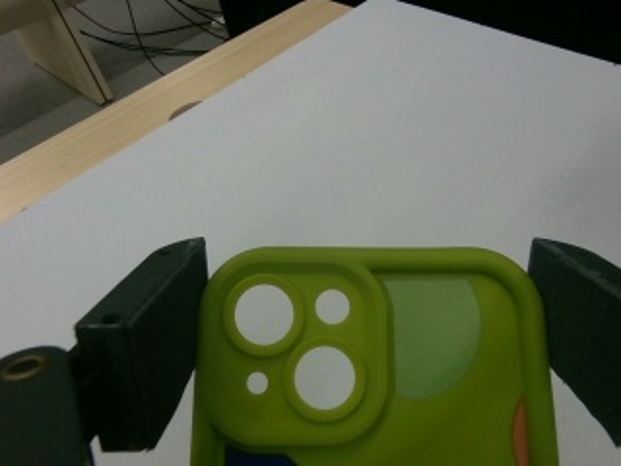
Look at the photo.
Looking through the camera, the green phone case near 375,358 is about 8 cm away.
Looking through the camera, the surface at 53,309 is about 24 cm away.
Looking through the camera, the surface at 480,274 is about 8 cm away.
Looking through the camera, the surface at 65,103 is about 160 cm away.
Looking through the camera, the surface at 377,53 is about 38 cm away.
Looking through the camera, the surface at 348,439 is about 8 cm away.
